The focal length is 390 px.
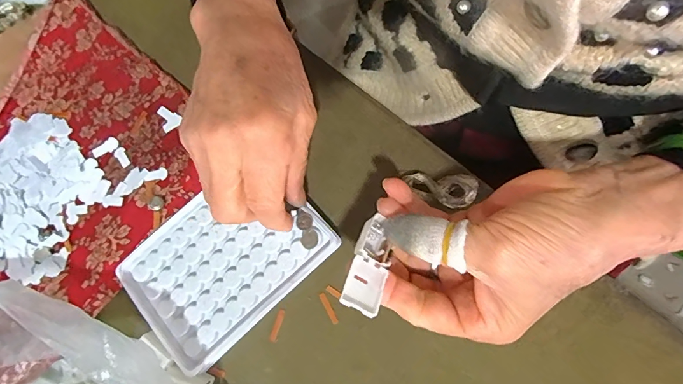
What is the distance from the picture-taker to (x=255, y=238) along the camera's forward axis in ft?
0.873

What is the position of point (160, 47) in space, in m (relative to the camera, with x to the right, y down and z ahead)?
(-0.159, -0.127, 0.344)

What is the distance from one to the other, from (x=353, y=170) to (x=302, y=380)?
0.487ft

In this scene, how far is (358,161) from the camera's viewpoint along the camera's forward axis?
289 millimetres

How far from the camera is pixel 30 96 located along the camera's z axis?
320 mm

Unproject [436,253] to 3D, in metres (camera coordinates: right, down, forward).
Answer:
(0.046, 0.030, 0.190)

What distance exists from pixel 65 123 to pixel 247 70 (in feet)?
0.660

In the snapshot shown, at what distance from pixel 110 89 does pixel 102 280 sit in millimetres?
150

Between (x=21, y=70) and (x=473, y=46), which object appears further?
(x=21, y=70)

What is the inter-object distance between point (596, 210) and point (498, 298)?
5.9 cm

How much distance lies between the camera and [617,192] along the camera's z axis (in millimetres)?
188

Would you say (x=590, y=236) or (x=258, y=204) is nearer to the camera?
(x=590, y=236)

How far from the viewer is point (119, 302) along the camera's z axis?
0.277m

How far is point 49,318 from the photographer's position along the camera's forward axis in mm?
229

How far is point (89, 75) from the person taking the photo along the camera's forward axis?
12.54 inches

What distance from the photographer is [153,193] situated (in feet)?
0.943

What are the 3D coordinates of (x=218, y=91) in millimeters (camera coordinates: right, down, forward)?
(-64, -52, 205)

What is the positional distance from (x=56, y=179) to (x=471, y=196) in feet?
1.004

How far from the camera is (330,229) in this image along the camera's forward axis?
0.259m

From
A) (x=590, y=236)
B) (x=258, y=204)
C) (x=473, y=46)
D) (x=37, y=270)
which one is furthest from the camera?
(x=37, y=270)

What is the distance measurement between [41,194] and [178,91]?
0.128m

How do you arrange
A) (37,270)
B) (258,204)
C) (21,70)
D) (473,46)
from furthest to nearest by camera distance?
(21,70), (37,270), (473,46), (258,204)
